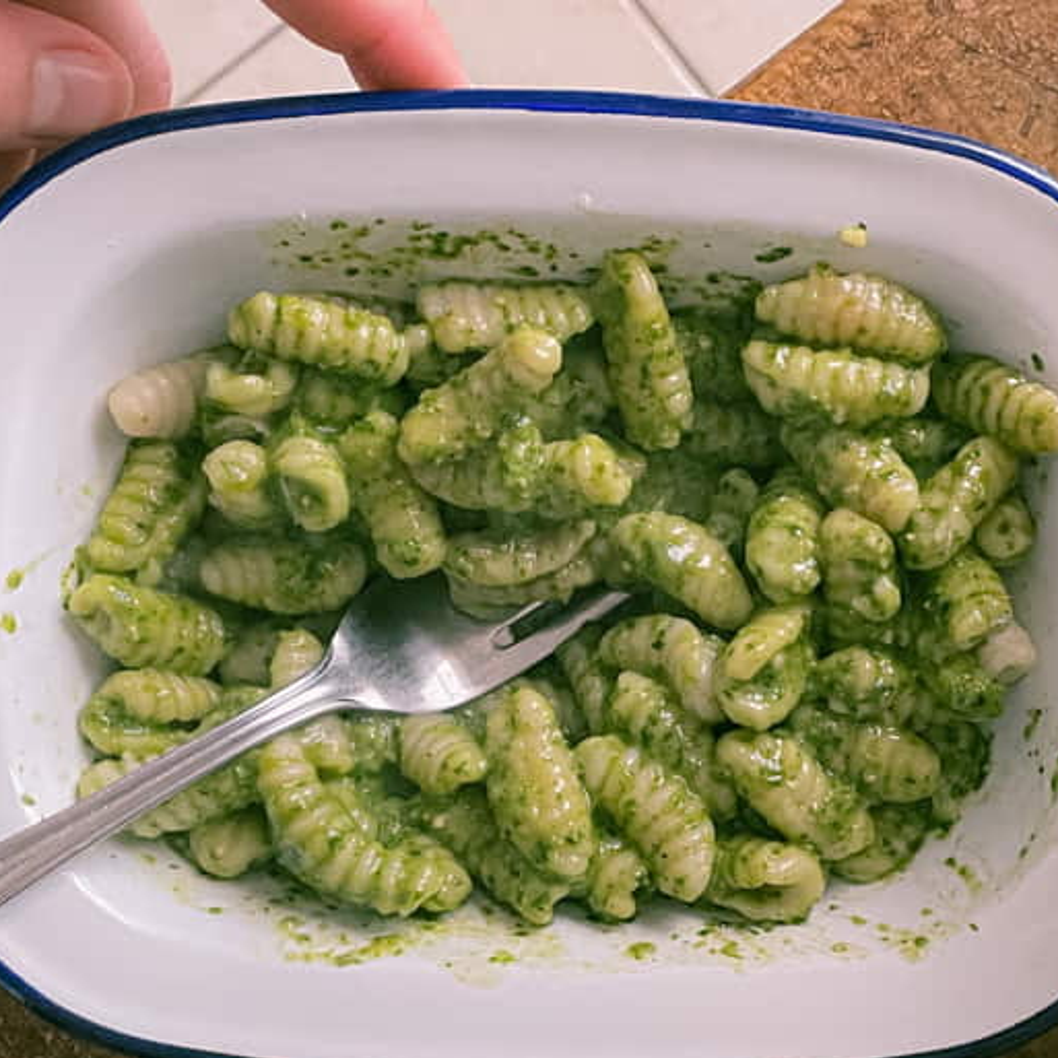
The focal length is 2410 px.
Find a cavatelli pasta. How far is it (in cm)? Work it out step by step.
Position in the image: (351, 848)
Opposite edges: (256, 788), (452, 908)
Size in the image = √((452 - 256)² + (908 - 788)²) = 230 px
Actual size ≈ 3.5 cm
Depth = focal length × actual size / size in the image = 2410 × 3.5 / 230 = 36.7 cm
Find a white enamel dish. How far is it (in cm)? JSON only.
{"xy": [483, 978], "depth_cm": 36.0}
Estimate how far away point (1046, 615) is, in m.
0.369
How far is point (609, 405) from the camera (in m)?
0.376
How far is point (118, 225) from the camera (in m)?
0.354
